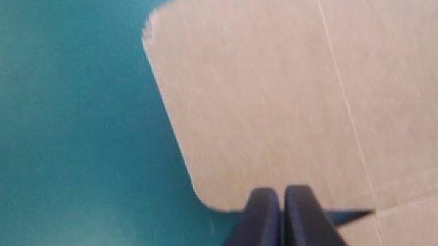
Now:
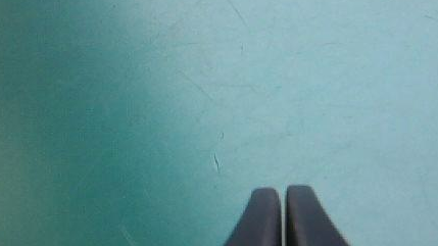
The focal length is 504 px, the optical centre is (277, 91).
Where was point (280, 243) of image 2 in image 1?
on the gripper
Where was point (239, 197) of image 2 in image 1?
out of view
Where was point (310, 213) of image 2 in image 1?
on the gripper
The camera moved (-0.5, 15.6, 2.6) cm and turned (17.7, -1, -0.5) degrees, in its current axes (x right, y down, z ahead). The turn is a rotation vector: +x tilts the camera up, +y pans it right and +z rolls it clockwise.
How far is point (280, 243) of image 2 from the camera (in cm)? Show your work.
Match in image 1: it moves with the camera, so can't triangulate
Depth by eye ≈ 9.8 cm
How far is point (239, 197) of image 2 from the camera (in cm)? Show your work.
Match in image 1: out of view, so can't triangulate
Depth by eye ≈ 25.6 cm
